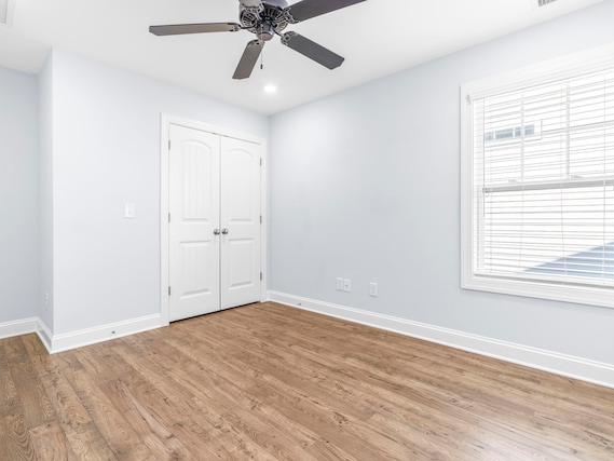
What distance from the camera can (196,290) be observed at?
3701mm

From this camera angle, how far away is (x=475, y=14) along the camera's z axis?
238 cm

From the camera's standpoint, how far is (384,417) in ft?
6.03

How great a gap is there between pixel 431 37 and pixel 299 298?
10.1 ft

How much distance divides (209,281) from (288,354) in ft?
5.23

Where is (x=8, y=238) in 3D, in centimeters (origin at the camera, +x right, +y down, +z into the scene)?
(-291, 7, 300)

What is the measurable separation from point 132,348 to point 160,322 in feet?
1.87

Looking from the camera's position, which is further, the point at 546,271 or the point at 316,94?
the point at 316,94

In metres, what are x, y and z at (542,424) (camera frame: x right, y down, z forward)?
(1.27, 1.05, 1.81)

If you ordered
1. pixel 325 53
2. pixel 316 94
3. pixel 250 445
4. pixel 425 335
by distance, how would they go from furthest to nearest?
pixel 316 94
pixel 425 335
pixel 325 53
pixel 250 445

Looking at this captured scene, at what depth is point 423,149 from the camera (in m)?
3.09

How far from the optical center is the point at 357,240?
3.61 m

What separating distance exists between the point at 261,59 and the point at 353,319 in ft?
9.18

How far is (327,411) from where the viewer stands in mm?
1878

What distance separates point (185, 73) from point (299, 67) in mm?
1171

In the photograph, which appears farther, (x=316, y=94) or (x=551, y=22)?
(x=316, y=94)

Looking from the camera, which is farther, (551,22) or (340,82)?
(340,82)

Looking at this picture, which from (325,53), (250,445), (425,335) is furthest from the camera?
(425,335)

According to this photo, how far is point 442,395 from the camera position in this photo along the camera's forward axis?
2088 millimetres

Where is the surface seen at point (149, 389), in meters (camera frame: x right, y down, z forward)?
(-1.04, 1.05, 2.09)

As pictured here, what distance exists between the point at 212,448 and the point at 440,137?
2909 mm

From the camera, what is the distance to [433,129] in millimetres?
3032

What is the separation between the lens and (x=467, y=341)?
112 inches
